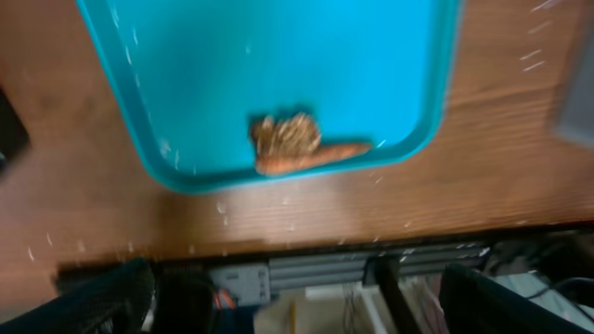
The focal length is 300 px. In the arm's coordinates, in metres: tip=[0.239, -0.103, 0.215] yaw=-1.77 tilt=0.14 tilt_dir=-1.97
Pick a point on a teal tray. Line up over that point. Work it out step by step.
Teal tray: pixel (213, 63)
Where the gripper would land: (265, 96)
Error right in the image: about -0.045 m
Error up in the image: about 0.032 m
Image right, in the arm's axes = (cos(yaw), sin(yaw)) = (cos(-1.77), sin(-1.77)) = (-0.198, -0.980)
Image up, in the arm's axes = (-sin(yaw), cos(yaw)) = (0.980, -0.198)
Move = error right * image right + error up * image up = -0.045 * (-0.198, -0.980) + 0.032 * (0.980, -0.198) = (0.040, 0.038) m
Goal = tip + move = (0.239, -0.103) + (0.040, 0.038) = (0.279, -0.065) m
Distance to move = sqrt(0.040^2 + 0.038^2) = 0.055 m
Already lined up (within 0.02 m)? 0.055 >= 0.02, so no
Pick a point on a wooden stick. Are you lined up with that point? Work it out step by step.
Wooden stick: pixel (330, 153)
Where the gripper would land: (265, 96)
Error right in the image: about 0.065 m
Error up in the image: about -0.057 m
Image right, in the arm's axes = (cos(yaw), sin(yaw)) = (cos(-1.77), sin(-1.77)) = (-0.198, -0.980)
Image up, in the arm's axes = (-sin(yaw), cos(yaw)) = (0.980, -0.198)
Move = error right * image right + error up * image up = 0.065 * (-0.198, -0.980) + (-0.057) * (0.980, -0.198) = (-0.069, -0.052) m
Goal = tip + move = (0.239, -0.103) + (-0.069, -0.052) = (0.170, -0.155) m
Distance to move = sqrt((-0.069)^2 + (-0.052)^2) = 0.086 m
Lined up (within 0.02 m)? 0.086 >= 0.02, so no
